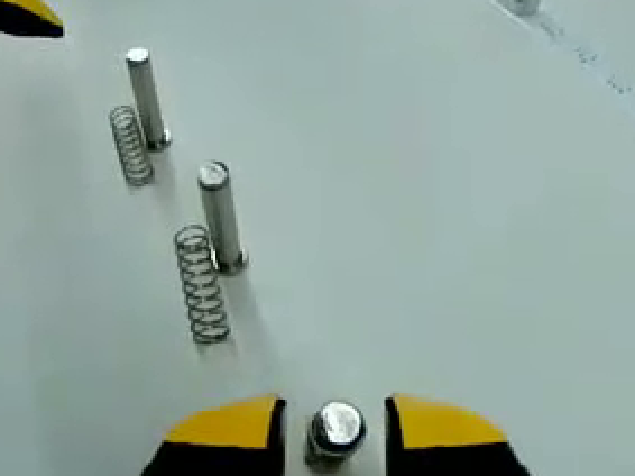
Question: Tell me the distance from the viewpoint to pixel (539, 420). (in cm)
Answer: Close to 16.9 cm.

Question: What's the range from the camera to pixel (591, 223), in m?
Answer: Approximately 0.228 m.

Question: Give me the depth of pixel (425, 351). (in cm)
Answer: Roughly 18.7 cm.

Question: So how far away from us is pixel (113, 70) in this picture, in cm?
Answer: I'd say 28.3 cm.

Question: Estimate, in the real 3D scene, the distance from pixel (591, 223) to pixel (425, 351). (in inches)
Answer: My estimate is 4.9 in.

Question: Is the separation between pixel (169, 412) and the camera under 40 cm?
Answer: Yes.

